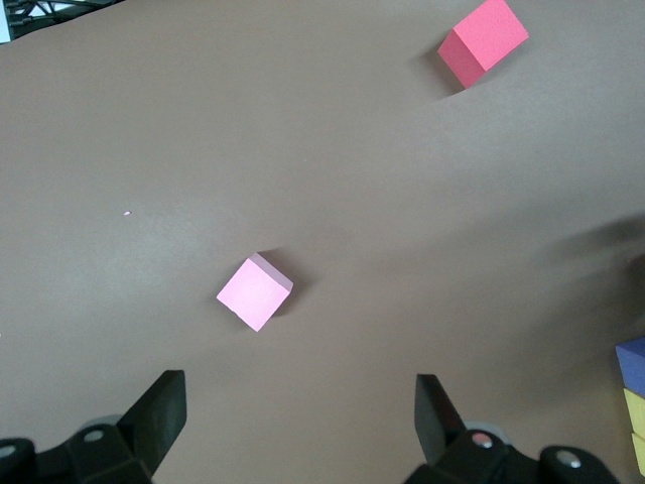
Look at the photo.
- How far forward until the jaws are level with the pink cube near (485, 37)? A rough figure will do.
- 28 cm
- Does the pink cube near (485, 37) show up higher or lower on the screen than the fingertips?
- higher
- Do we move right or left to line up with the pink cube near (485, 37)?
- right
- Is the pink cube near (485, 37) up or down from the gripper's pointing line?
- up
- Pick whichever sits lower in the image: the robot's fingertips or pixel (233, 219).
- the robot's fingertips
